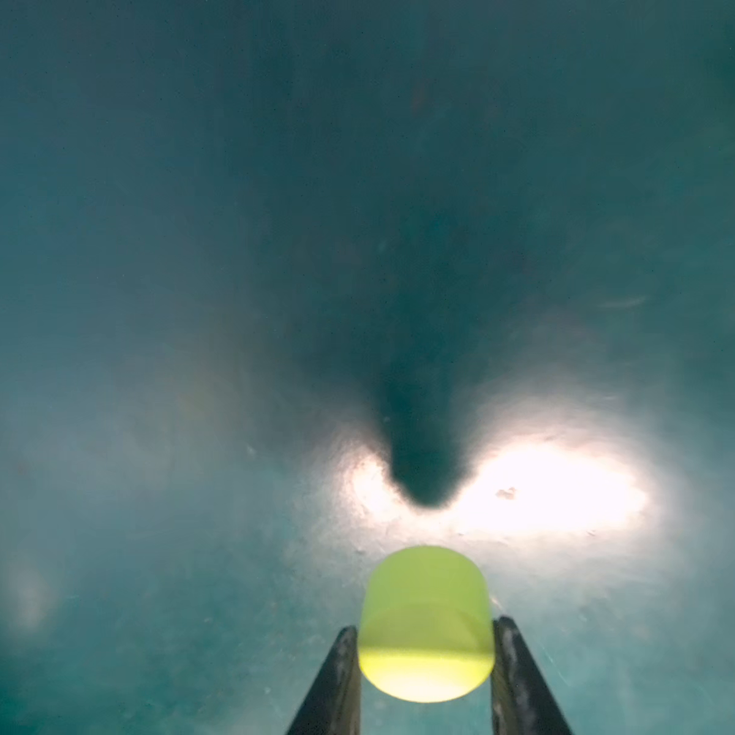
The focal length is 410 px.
**The lime cylinder — how wide is it in reality? Answer in a sentence.**
The span of the lime cylinder from edge to edge is 0.028 meters.

**How far does the lime cylinder lie from the point of view of this shot? Answer in a sentence.**
The lime cylinder lies at roughly 0.087 meters from the camera.

